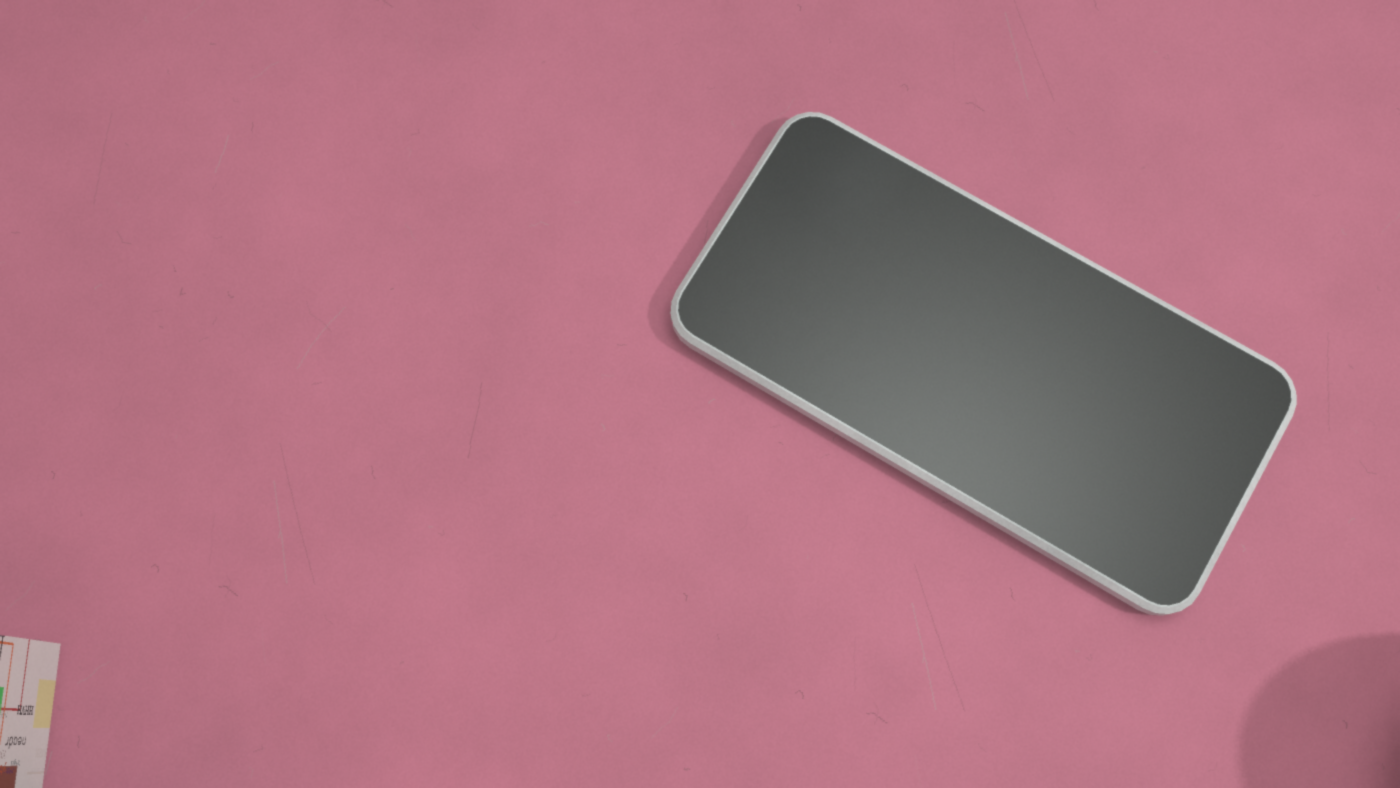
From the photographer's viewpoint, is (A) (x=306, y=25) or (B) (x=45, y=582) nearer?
(B) (x=45, y=582)

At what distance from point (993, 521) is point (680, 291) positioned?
10.1cm

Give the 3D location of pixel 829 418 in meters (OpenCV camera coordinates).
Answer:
(0.033, 0.006, 0.374)

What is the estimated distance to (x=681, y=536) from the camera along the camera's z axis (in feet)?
1.230

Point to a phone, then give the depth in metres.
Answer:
(986, 362), 0.377 metres

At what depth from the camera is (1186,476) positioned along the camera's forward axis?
37.0 cm

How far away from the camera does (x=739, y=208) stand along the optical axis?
0.387m

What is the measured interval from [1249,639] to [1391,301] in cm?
10.1

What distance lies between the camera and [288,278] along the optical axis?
39.1 cm

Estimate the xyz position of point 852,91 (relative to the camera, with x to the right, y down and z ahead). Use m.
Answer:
(0.042, -0.084, 0.403)

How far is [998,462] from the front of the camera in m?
0.371

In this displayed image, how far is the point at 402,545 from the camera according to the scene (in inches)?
14.74

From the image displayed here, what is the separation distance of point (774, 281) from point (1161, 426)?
107 mm

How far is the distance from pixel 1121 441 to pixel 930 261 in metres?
0.068

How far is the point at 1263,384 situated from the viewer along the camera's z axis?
375 millimetres

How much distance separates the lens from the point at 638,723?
36.4 cm
